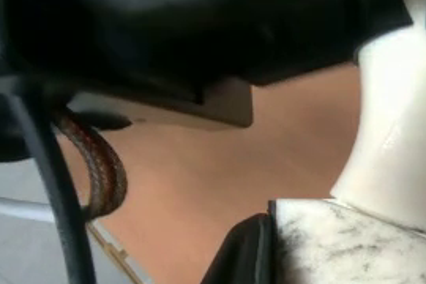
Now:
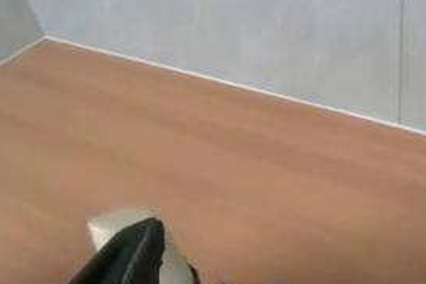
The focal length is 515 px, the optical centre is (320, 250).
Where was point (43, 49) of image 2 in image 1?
out of view
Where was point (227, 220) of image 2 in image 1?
hidden
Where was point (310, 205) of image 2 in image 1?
out of view
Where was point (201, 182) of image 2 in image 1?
hidden
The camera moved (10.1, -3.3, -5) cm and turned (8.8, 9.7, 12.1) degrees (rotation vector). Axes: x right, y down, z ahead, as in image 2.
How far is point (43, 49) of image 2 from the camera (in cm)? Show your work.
In image 1: out of view, so can't triangulate
Depth by eye ≈ 103.7 cm
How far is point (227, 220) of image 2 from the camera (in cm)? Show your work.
In image 1: hidden, so can't triangulate
Depth by eye ≈ 70.1 cm
